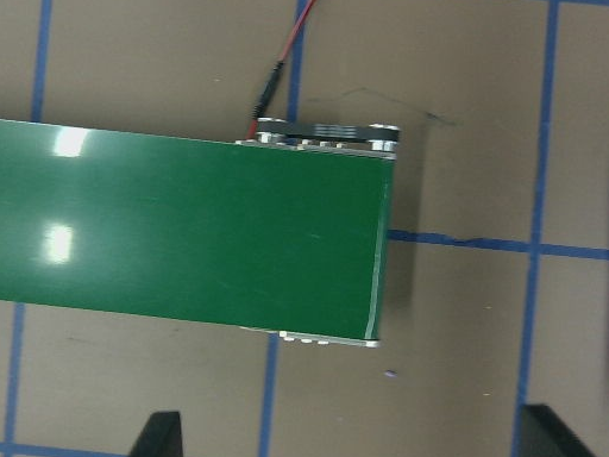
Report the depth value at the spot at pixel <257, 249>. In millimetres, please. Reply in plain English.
I'd say 460 millimetres.
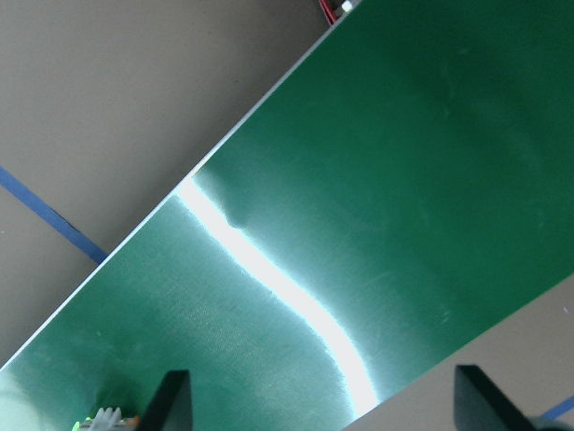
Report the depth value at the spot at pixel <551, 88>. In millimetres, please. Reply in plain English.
I'd say 171 millimetres.
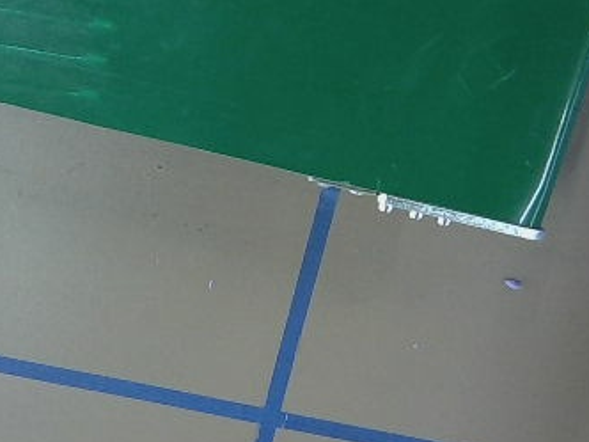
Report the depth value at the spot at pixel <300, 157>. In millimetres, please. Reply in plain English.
I'd say 370 millimetres.
